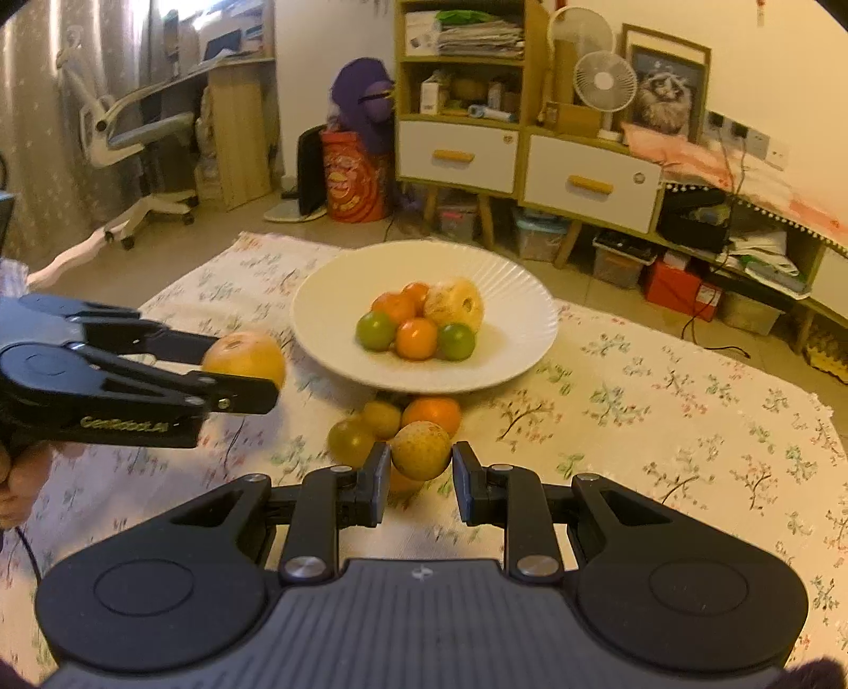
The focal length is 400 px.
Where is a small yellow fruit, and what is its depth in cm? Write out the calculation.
Pixel: (422, 450)
Edge pixels: (400, 473), (442, 428)
Apparent span = sqrt((442 - 400)^2 + (473 - 428)^2) = 62 px
Real span ≈ 2.2 cm
Distance = focal length * real span / apparent span = 400 * 2.2 / 62 = 14.2 cm
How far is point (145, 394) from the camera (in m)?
0.112
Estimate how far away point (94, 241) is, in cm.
142.4
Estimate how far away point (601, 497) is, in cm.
7.7
